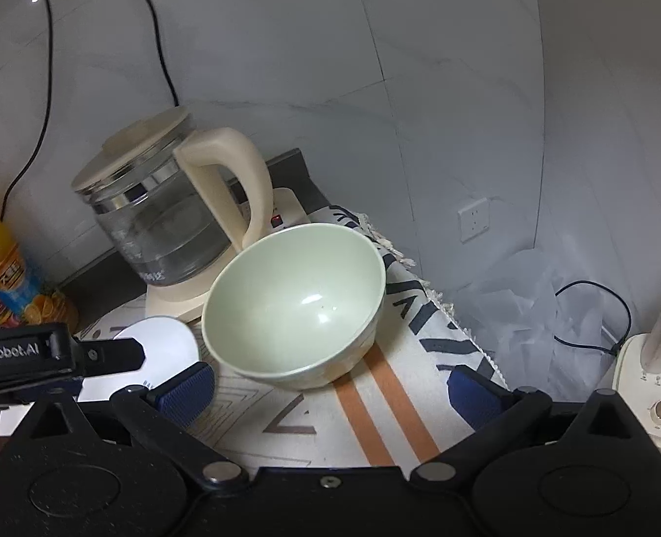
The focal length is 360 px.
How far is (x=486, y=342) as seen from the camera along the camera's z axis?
2.515 feet

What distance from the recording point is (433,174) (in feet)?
2.142

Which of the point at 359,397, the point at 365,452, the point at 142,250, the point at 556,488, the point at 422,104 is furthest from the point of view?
the point at 422,104

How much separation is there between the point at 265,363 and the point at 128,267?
324 mm

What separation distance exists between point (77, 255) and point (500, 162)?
82.0 centimetres

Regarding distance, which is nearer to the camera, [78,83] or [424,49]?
[78,83]

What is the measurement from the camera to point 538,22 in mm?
512

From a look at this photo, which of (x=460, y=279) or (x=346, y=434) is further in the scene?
(x=460, y=279)

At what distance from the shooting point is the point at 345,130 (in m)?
0.537

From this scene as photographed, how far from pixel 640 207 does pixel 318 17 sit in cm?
67.3

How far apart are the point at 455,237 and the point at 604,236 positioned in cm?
36.5

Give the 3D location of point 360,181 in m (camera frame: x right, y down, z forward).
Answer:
(0.051, -0.147, 0.604)

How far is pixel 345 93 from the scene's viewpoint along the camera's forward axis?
0.498m

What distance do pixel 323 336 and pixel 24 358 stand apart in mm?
253

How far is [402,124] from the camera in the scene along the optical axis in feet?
1.852

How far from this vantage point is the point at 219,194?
34.3 centimetres

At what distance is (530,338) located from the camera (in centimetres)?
73.0

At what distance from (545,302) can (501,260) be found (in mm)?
172

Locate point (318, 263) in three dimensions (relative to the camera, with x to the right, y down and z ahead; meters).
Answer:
(-0.011, -0.005, 0.330)

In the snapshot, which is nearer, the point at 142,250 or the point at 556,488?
the point at 556,488

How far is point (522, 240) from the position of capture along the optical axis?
0.894 m

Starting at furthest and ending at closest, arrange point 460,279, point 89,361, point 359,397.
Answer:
point 460,279, point 359,397, point 89,361

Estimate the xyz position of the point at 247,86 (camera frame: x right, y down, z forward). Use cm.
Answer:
(-11.1, -24.6, 44.1)
